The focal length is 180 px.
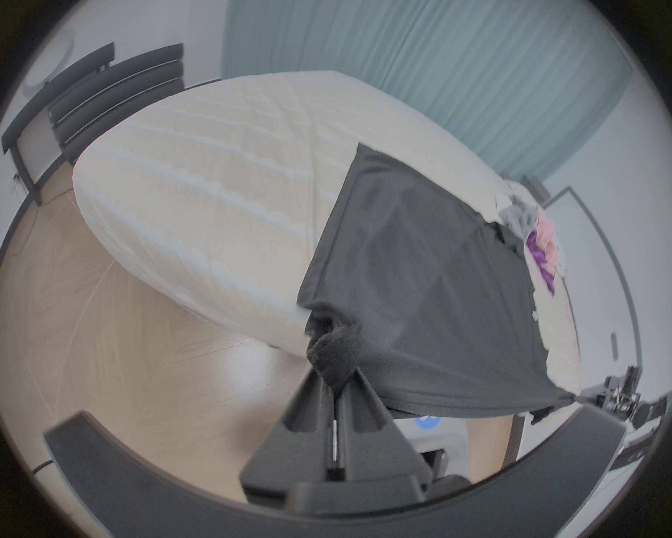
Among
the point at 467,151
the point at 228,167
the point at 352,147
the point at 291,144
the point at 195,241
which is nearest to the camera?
the point at 195,241

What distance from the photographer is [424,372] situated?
144 millimetres

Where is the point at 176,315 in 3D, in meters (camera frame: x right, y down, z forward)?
(-0.478, 0.141, 0.432)

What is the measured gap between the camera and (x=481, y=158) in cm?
117.2

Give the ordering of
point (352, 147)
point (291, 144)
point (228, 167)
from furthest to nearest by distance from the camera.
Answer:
point (352, 147)
point (291, 144)
point (228, 167)

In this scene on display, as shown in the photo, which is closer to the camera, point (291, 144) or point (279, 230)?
point (279, 230)

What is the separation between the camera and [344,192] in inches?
9.19

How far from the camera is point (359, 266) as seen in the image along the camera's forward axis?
18.6 centimetres

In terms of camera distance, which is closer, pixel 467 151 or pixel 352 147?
pixel 352 147

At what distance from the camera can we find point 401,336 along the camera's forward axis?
0.551ft

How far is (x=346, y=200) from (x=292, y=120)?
0.229m

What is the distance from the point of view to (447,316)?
19.7cm

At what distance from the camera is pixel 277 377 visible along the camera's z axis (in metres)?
0.469

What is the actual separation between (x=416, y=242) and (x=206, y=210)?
252mm

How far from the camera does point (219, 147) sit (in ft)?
0.651

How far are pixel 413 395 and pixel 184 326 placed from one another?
1.957ft

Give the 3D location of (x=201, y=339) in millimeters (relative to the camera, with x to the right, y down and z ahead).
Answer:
(-388, 204, 437)

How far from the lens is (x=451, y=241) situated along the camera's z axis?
0.262 meters

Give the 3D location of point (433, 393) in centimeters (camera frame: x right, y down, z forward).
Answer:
(9.5, 11.9, 14.0)

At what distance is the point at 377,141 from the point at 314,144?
0.591 ft

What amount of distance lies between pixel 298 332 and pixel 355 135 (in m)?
0.396

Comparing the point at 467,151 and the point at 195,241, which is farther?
the point at 467,151

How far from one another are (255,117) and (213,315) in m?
0.348
